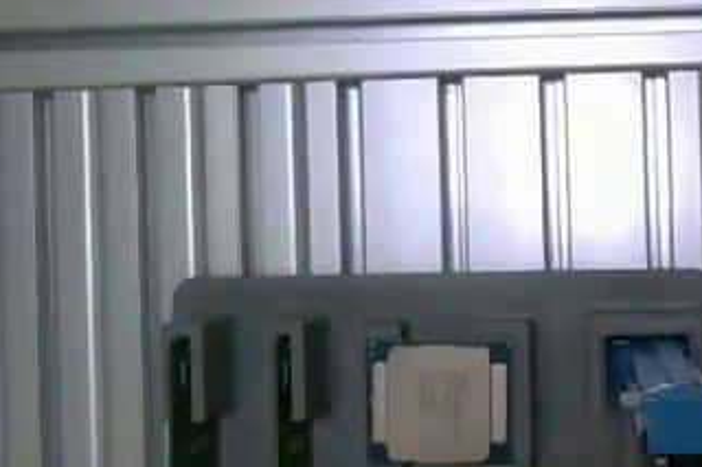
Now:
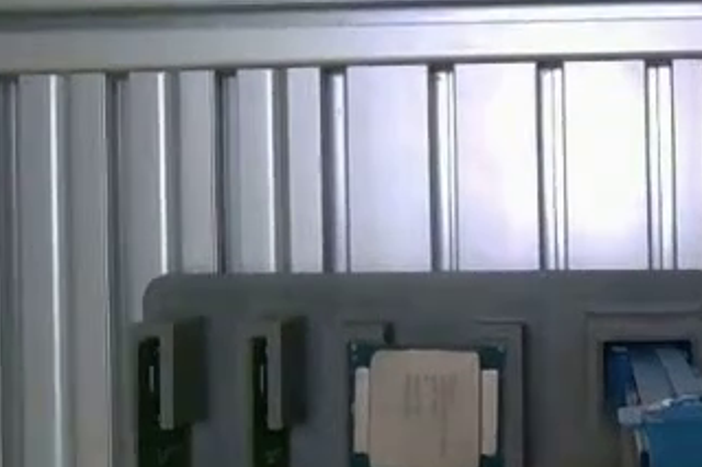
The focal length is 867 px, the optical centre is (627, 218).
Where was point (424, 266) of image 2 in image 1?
[436, 267]
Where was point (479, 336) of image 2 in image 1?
[489, 333]
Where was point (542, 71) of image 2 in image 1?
[546, 82]
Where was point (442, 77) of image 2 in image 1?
[451, 90]
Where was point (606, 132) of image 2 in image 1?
[606, 140]
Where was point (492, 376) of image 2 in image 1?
[501, 369]
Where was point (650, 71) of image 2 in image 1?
[647, 82]
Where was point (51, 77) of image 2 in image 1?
[83, 93]
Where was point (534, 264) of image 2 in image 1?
[539, 264]
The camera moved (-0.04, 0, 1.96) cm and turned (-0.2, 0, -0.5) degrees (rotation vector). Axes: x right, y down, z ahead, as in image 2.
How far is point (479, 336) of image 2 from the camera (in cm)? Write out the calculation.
In image 1: (489, 333)
Lens distortion: small
With the camera's turn undone = (489, 333) rotated by (0.2, 0, 0.5) degrees = (488, 329)
Disparity in x = 488 - 479 = 9 px, too small to triangulate
Depth ≈ 29.6 cm
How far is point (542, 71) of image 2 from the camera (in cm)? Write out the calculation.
In image 1: (546, 82)
Lens distortion: small
With the camera's turn undone = (546, 82) rotated by (0.2, 0, 0.5) degrees = (547, 78)
Disparity in y = 78 - 71 = 7 px, too small to triangulate
Depth ≈ 31.3 cm
